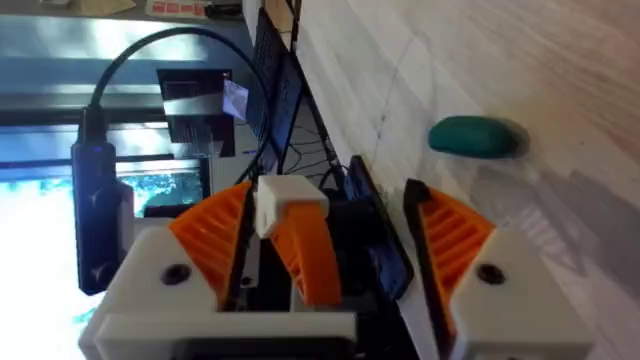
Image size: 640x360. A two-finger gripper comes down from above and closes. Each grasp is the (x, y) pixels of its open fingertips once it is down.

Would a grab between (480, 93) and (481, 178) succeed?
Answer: Yes

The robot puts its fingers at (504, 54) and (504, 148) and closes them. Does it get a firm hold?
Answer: No

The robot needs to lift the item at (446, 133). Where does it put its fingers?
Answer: [[475, 168], [481, 100]]

